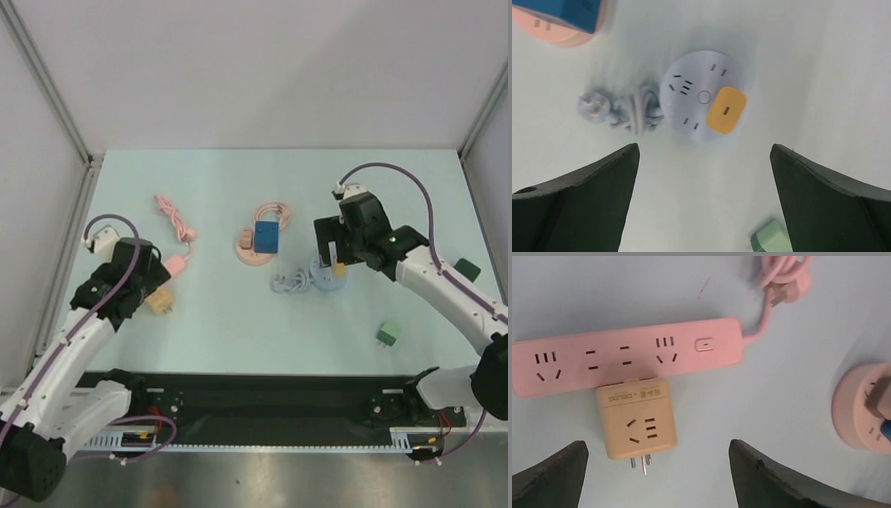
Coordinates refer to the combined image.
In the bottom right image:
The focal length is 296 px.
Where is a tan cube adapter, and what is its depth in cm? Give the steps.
Pixel: (637, 419)
Opposite edges: (603, 429), (673, 416)
Size in pixels = √((673 - 603)² + (429 - 416)²) = 71 px
Physical size ≈ 5.4 cm
Distance from the camera = focal length · physical size / size in pixels = 296 · 5.4 / 71 = 22.5 cm
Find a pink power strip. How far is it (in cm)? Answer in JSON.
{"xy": [624, 356], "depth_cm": 24.8}
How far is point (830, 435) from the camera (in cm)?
32.8
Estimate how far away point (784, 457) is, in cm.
31.6
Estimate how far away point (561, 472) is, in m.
0.113
